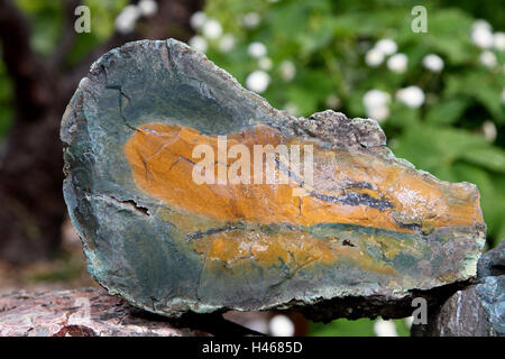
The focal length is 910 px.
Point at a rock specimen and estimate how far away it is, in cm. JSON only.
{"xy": [249, 201], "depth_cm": 49.5}
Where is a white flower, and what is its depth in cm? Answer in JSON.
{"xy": [376, 104], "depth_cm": 76.6}
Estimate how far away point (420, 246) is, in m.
0.488
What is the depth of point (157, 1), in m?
0.964
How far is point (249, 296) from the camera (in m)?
0.486
